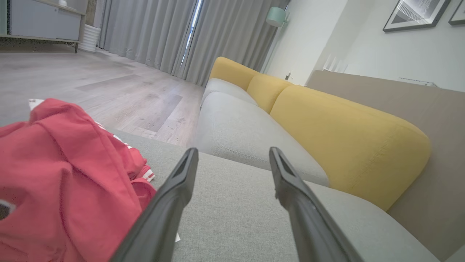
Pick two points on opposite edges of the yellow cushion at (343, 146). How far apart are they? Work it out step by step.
Actual span ≈ 40.5 cm
Edges: (329, 181), (362, 105)
Span in pixels = √((362 - 329)² + (181 - 105)²) = 83 px
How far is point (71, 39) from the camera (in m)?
2.00
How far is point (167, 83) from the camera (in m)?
2.61
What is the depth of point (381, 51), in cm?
140.8
